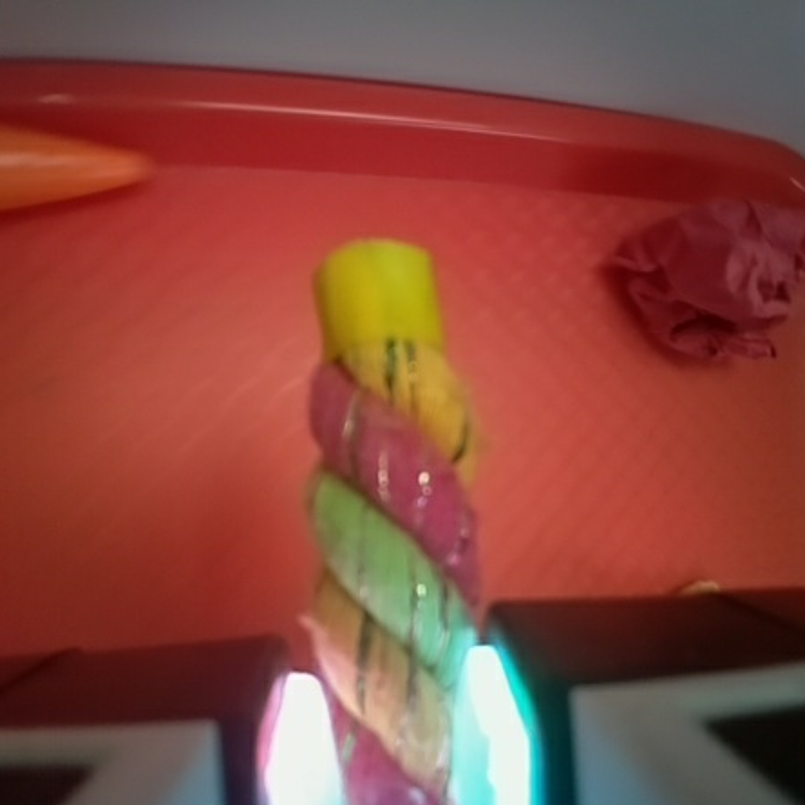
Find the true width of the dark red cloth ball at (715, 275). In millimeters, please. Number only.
51
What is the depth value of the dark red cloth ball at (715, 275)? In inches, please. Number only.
5.7
